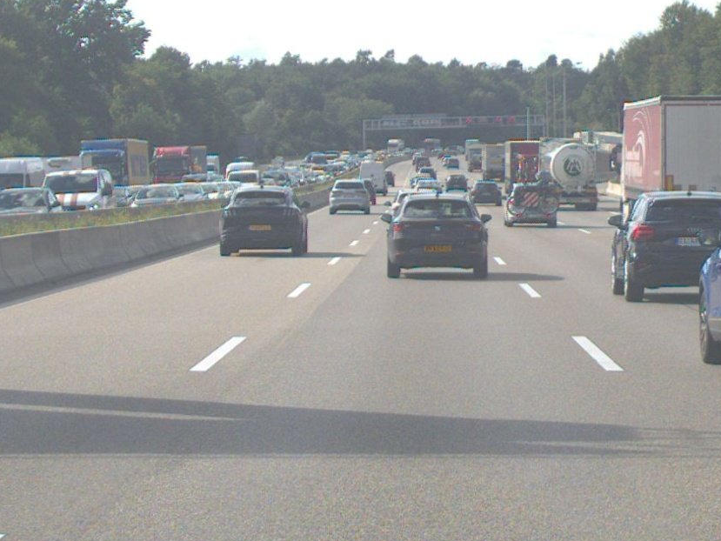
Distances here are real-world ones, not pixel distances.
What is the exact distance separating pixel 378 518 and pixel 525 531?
0.88 metres

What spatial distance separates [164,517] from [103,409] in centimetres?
674

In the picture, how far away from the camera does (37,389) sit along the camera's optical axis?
75.0 ft

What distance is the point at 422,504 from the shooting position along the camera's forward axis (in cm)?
1453

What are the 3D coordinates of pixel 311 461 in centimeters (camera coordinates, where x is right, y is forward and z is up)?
(-27, 1689, -107)

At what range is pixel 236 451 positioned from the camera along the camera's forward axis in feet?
56.9

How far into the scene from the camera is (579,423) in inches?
763

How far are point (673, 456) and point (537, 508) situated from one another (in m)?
2.85

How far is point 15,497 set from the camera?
48.9ft

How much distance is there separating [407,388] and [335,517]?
29.7 ft

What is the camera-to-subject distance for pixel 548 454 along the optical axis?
1718 centimetres

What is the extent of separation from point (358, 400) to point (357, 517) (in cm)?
756

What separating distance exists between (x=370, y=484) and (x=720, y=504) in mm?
1989

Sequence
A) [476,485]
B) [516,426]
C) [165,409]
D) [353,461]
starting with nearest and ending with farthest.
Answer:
[476,485]
[353,461]
[516,426]
[165,409]

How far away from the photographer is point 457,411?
20385 mm

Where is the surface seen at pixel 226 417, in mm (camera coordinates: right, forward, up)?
(-892, 19864, -966)

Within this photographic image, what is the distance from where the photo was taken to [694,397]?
21.7 meters

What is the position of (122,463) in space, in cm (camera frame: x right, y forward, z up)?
(-134, 1676, -107)

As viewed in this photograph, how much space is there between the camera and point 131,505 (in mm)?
14461

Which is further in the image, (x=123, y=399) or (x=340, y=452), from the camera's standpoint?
(x=123, y=399)

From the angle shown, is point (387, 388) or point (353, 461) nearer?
point (353, 461)

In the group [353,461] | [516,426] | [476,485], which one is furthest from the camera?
[516,426]
